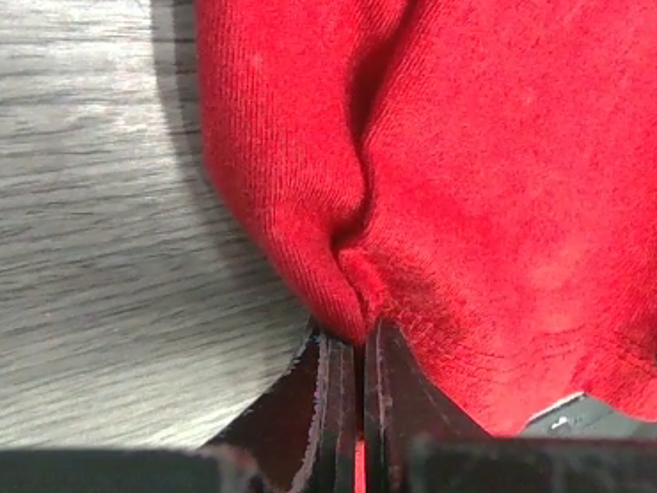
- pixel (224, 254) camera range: 5.1 inches
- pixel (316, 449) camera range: 3.1 inches
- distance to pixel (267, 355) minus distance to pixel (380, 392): 1.9 inches
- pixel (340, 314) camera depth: 5.1 inches
